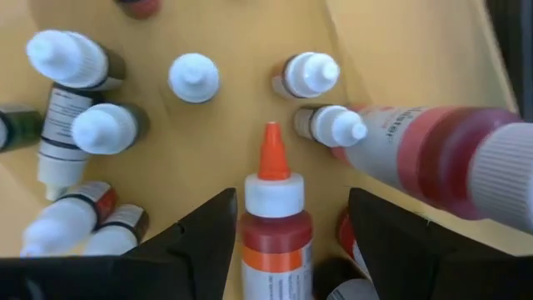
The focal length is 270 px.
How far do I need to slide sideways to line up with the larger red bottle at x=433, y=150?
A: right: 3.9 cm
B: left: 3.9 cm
A: right: 3.9 cm
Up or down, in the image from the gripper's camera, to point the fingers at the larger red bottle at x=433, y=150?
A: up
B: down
A: up
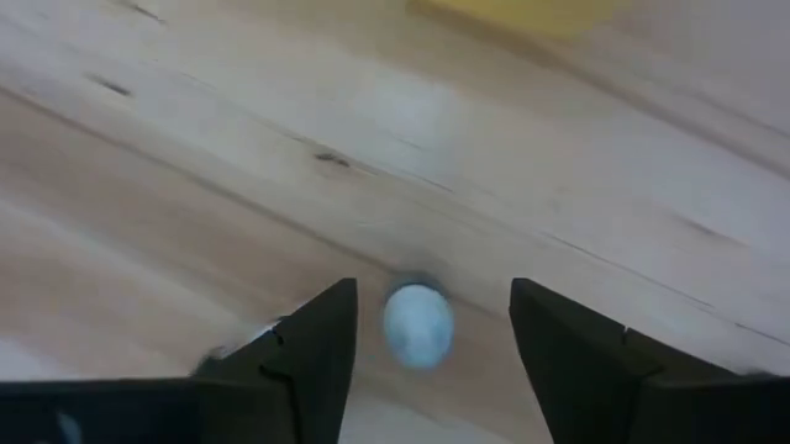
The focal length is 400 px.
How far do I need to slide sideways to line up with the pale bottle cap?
Left: 0.5 cm
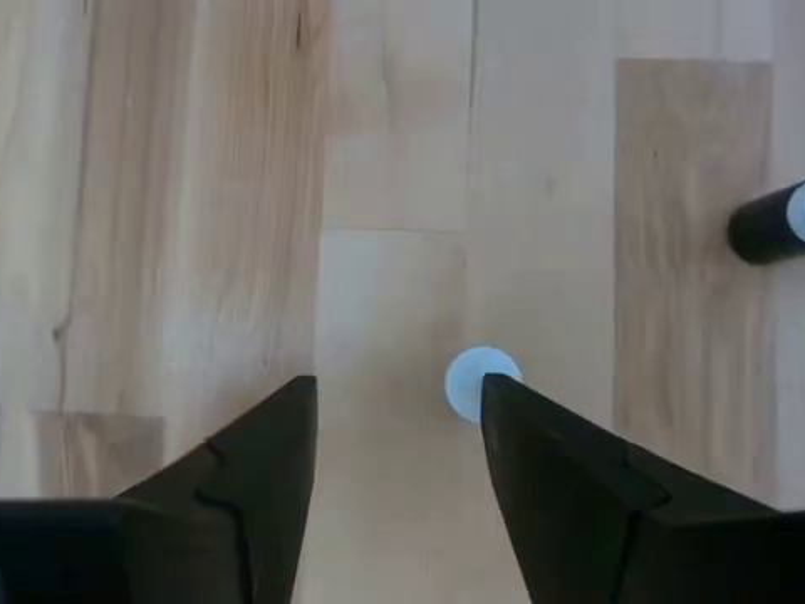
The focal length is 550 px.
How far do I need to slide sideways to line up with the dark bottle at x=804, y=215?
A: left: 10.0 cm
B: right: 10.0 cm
B: right: 10.0 cm
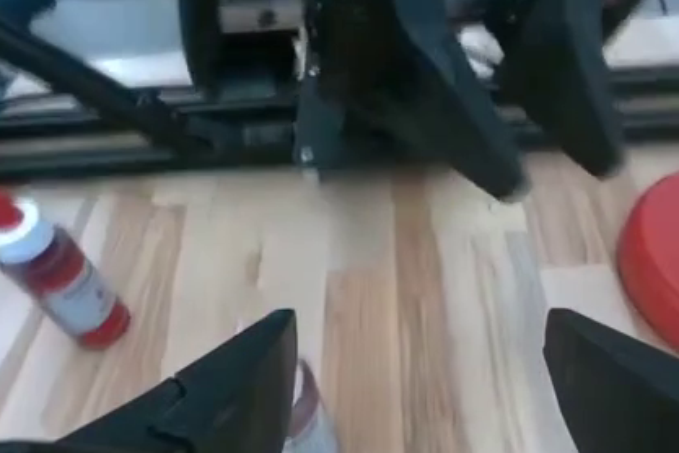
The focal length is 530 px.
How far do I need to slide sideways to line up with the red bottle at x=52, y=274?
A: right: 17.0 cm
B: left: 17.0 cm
B: left: 17.0 cm
